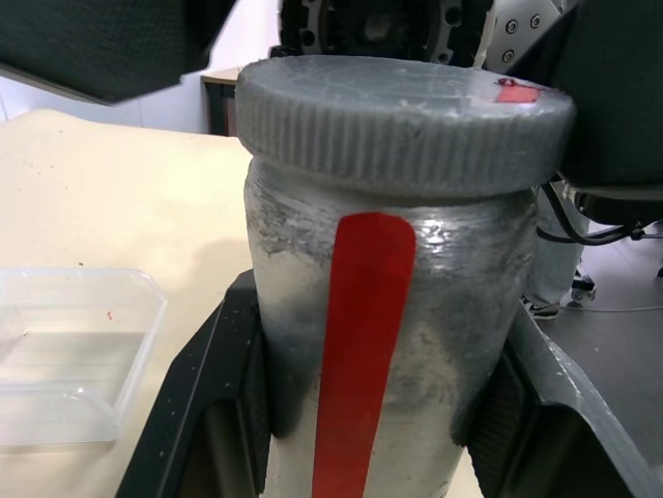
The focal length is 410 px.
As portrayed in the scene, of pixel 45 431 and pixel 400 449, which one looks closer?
pixel 400 449

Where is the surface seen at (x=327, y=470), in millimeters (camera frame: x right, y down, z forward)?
(-1, 39, 71)

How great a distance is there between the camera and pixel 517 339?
6.7 centimetres

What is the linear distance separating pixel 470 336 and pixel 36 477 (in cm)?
22.3

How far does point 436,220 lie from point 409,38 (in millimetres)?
77

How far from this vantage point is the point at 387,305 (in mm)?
56

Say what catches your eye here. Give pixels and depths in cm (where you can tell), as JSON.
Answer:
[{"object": "jar", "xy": [373, 341], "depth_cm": 5.8}, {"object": "clear box", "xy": [73, 353]}, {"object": "grey lid", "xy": [399, 119]}]

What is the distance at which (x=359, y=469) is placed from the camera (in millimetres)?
70

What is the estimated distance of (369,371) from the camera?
0.197 feet

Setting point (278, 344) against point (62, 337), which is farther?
point (62, 337)

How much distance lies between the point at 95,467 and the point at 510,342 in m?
0.208

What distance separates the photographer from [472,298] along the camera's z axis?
0.058 metres

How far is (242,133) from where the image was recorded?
0.060 metres

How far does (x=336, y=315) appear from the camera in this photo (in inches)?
2.29

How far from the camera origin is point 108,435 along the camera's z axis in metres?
0.203

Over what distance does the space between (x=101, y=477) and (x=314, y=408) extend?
0.589 ft

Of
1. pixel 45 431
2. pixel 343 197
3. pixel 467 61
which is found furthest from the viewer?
pixel 45 431

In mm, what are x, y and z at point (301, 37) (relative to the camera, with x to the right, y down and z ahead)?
(-8, -57, 109)
